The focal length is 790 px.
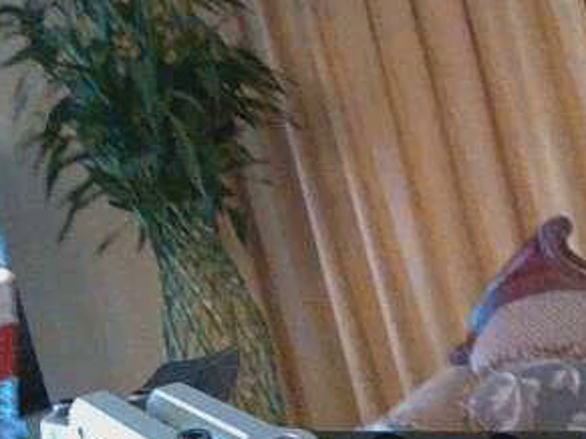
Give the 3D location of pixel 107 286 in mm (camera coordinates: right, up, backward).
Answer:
(-668, -244, -3007)

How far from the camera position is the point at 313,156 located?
8.950 ft

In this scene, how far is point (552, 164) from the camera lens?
2.193 meters

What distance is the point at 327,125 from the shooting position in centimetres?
267.2

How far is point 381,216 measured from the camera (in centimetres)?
260.7

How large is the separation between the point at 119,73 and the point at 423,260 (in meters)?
1.113

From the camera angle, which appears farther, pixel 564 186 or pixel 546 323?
pixel 564 186

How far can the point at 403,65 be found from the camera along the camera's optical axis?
2.455 metres

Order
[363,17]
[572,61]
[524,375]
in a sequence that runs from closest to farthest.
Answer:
[524,375], [572,61], [363,17]

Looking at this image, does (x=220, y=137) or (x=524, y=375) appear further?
(x=220, y=137)

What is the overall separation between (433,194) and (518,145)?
331mm

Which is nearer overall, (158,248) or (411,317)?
(158,248)

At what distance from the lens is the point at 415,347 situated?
260.7 centimetres

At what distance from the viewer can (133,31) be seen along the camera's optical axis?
2.134 meters

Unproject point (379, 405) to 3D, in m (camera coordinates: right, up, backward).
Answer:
(0.304, -0.640, -2.726)

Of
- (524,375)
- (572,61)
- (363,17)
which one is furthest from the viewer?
(363,17)

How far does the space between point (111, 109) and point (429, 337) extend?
4.062 feet

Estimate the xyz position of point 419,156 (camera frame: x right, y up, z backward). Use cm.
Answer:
(40.9, 20.4, -248.8)

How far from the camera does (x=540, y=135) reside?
220.2cm

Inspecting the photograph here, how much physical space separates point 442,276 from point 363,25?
0.857 m

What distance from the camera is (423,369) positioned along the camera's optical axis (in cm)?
259.4

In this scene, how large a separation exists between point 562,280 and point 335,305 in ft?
3.797

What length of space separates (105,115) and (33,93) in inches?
35.66
